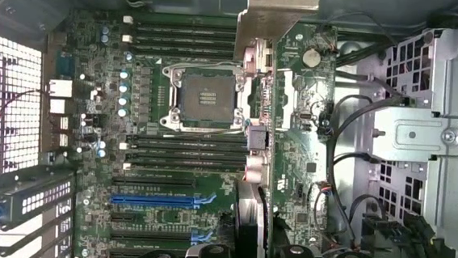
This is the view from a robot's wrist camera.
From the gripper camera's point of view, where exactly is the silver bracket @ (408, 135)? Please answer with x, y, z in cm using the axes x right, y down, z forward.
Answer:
(15.5, 0.6, 28.5)
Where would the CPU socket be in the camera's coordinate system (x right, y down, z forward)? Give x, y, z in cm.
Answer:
(-3.0, -4.0, 35.3)
